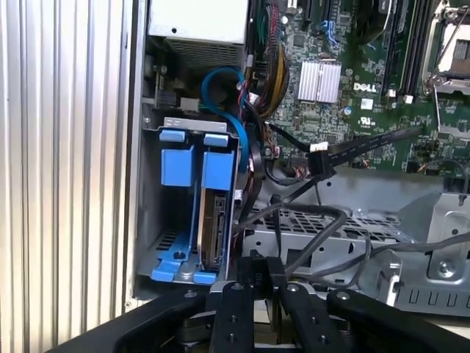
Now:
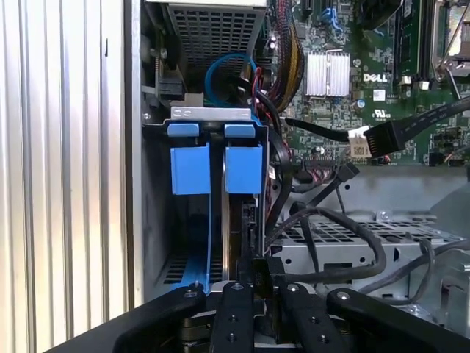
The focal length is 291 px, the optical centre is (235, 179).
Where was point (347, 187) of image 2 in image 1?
[329, 184]
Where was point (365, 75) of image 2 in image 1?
[355, 84]
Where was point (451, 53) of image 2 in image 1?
[441, 69]
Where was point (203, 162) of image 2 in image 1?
[186, 162]
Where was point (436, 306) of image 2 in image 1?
[373, 292]
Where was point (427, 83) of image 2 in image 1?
[411, 97]
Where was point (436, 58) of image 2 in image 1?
[426, 73]
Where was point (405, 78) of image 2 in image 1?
[390, 91]
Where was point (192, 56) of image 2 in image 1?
[193, 66]
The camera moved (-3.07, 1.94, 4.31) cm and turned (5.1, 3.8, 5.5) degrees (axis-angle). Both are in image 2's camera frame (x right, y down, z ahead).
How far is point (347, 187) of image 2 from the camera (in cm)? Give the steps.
Match in image 1: (329, 184)
Lens distortion: small
With the camera's turn undone = (329, 184) rotated by (-5.1, -3.8, -5.5) degrees = (310, 202)
Shift in x = 310 - 347 = -37 px
Pixels from centre = 310 - 235 = 75 px
Depth = (focal length × move right - pixels from centre × move ahead) / shift = (291 × (-3.07) - 75 × 4.31) / (-37) = (-893.37 - 323.25) / (-37) = -1216.62 / (-37) = 32.9 cm
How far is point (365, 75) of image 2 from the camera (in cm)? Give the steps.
Match in image 1: (355, 84)
Lens distortion: small
With the camera's turn undone = (355, 84) rotated by (-5.1, -3.8, -5.5) degrees = (322, 104)
Shift in x = 322 - 365 = -43 px
Pixels from centre = 322 - 235 = 87 px
Depth = (focal length × move right - pixels from centre × move ahead) / shift = (291 × (-3.07) - 87 × 4.31) / (-43) = (-893.37 - 374.97) / (-43) = -1268.34 / (-43) = 29.5 cm
